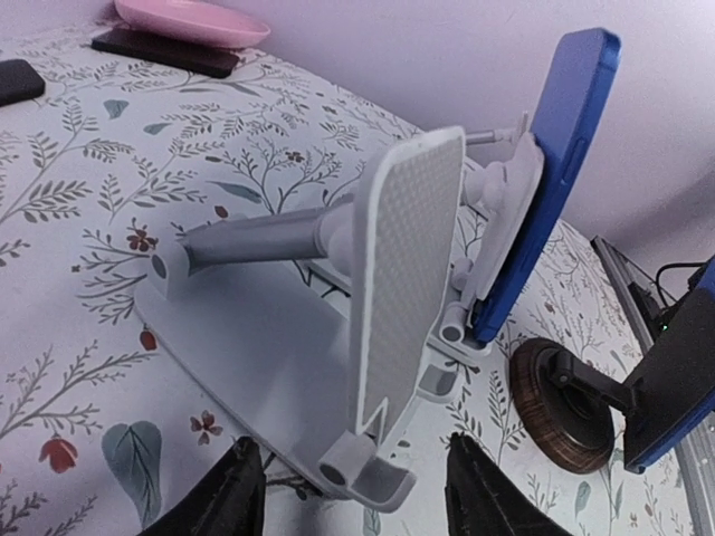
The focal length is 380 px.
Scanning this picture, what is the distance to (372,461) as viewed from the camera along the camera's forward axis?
0.345 feet

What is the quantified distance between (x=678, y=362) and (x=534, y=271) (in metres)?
0.163

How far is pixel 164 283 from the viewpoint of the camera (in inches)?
4.86

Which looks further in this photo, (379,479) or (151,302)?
(151,302)

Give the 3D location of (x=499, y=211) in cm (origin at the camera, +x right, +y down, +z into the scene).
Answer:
(5.9, -2.1, 14.6)

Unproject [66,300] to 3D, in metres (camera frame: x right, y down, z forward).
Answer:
(-0.107, 0.014, 0.114)

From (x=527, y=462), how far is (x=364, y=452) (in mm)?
103

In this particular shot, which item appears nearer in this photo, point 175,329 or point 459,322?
point 175,329

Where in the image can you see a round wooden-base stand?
(564, 403)

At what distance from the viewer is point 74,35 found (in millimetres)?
266

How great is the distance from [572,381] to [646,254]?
0.537 meters

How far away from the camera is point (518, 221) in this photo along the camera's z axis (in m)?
0.135

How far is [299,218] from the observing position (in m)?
0.103

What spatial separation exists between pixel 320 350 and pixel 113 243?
0.100m

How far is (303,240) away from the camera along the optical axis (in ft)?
0.329

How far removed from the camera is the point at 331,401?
0.438ft

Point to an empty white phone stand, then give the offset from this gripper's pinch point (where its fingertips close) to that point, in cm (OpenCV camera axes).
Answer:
(402, 280), offset (1.0, -4.8, -1.1)

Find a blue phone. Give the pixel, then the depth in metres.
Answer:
(559, 168), 0.120 metres

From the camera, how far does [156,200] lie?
0.171 metres

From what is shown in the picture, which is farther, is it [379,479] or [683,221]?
[683,221]
